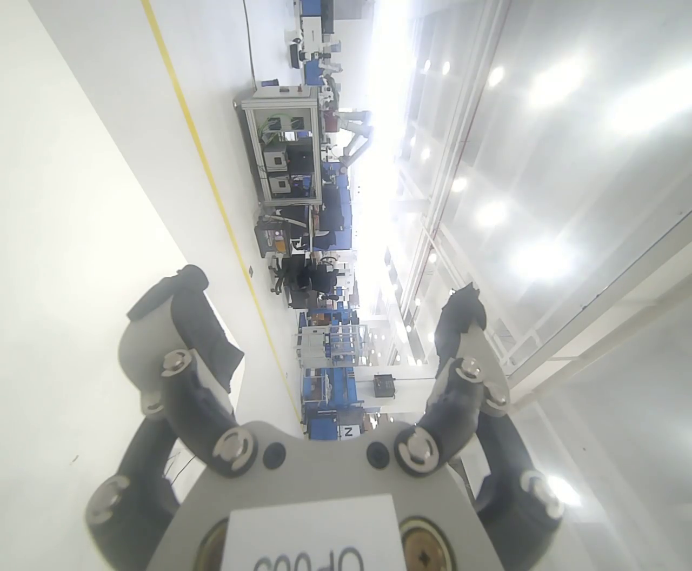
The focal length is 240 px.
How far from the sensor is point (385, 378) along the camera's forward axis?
630.2 cm

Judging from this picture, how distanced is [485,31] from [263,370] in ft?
20.213

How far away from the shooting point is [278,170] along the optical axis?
310.5cm

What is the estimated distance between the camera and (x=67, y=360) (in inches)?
12.19

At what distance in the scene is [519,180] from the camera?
378.4 centimetres

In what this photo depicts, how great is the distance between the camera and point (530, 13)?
3300 millimetres

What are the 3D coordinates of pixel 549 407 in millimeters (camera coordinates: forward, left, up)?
(4117, -3704, -2115)

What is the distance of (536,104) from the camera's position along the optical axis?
11.017ft

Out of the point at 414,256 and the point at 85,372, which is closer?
the point at 85,372

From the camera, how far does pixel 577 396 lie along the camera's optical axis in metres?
3.669

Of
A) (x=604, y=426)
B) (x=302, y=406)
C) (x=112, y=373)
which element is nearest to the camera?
(x=112, y=373)

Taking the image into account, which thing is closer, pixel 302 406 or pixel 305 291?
pixel 305 291

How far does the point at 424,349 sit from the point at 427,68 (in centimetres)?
667.5

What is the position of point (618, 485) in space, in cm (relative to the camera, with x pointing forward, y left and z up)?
(303.8, -361.2, -254.6)

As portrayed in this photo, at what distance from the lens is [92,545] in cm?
33.1

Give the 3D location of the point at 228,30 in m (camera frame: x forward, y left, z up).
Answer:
(2.452, 1.057, 2.580)

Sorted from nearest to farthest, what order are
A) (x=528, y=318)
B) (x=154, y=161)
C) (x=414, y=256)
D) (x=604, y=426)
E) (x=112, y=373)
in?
(x=112, y=373)
(x=154, y=161)
(x=604, y=426)
(x=528, y=318)
(x=414, y=256)

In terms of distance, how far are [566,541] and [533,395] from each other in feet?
6.396

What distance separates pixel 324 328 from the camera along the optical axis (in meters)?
6.041

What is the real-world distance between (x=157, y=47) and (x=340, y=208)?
2.403 m

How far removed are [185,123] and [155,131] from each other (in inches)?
14.68

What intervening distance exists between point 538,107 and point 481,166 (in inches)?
45.44

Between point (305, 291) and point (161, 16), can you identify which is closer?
point (161, 16)
